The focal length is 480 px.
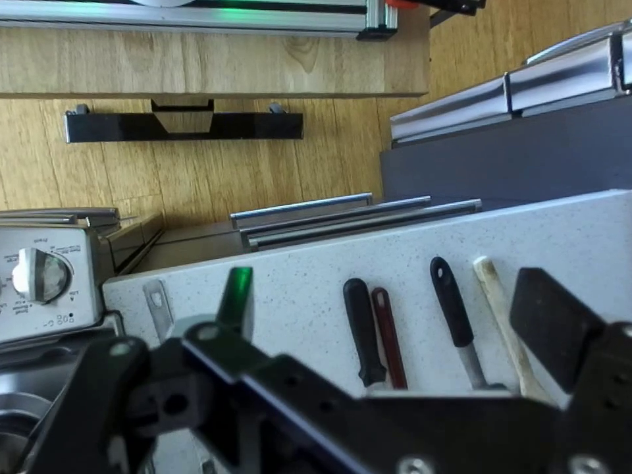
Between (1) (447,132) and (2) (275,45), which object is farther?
(1) (447,132)

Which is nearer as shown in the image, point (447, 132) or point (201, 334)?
point (201, 334)

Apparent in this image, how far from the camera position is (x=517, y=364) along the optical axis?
0.645 meters

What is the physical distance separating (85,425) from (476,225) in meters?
0.580

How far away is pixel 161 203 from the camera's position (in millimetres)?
1341

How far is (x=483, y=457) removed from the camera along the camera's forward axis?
8.5 cm

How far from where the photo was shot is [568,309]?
136 mm

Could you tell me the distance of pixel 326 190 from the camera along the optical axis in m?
1.459

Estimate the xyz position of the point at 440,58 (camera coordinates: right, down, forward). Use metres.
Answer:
(0.366, -0.527, 1.447)

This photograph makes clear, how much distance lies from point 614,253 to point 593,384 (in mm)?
668

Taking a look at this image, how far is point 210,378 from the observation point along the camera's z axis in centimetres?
10.4

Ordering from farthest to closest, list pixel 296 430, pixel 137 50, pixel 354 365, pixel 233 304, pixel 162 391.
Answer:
pixel 354 365 > pixel 137 50 > pixel 233 304 > pixel 162 391 > pixel 296 430

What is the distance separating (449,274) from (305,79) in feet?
0.946

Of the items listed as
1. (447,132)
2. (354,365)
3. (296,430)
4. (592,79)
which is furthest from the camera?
(447,132)

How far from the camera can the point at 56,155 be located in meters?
1.262

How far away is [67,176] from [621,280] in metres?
1.258

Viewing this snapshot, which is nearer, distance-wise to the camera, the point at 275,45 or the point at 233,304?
the point at 233,304

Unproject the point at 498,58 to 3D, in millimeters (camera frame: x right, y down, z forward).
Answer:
(548, -539, 1488)

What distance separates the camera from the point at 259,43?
1.810ft

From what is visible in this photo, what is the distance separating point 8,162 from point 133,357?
1.386 metres

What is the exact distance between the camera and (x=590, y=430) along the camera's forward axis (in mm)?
81

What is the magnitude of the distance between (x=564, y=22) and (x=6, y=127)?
163.0 centimetres

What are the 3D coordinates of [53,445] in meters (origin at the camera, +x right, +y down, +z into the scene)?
(-0.045, 0.036, 0.081)
